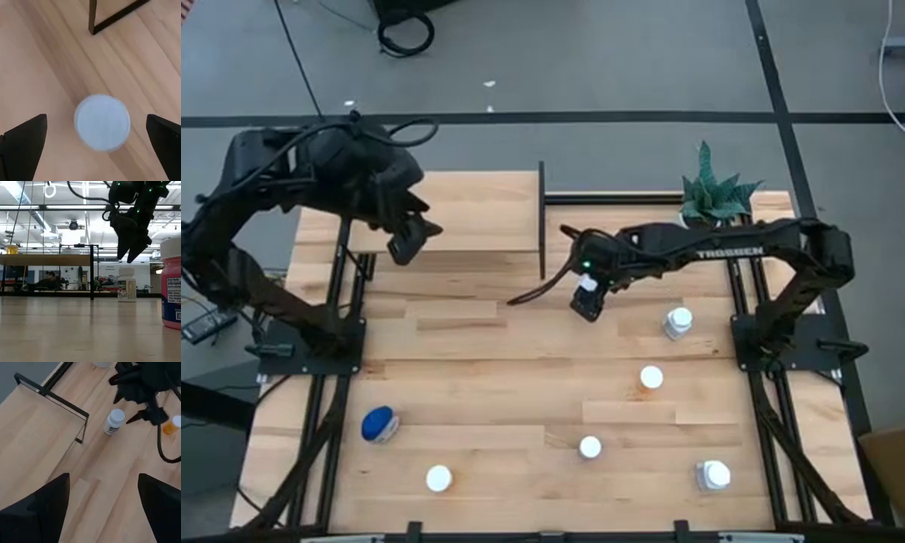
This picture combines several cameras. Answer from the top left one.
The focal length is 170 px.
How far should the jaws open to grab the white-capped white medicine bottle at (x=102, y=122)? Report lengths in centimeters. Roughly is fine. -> 4 centimeters, roughly.
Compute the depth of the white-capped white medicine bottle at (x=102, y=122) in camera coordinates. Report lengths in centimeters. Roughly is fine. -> Estimated at 13 centimeters.
